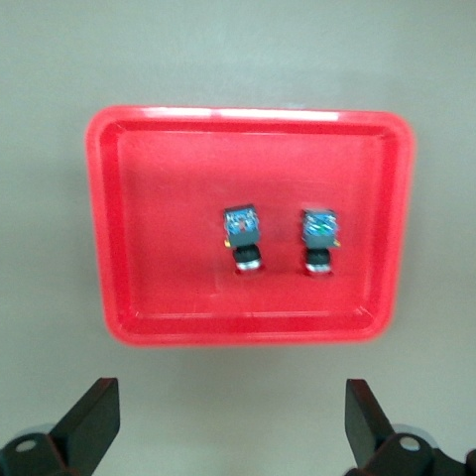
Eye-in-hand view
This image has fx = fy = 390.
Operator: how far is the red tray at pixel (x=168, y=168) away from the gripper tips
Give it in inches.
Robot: roughly 11.5 in
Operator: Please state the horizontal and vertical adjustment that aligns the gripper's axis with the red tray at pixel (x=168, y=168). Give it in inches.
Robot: left 3.3 in; up 4.7 in
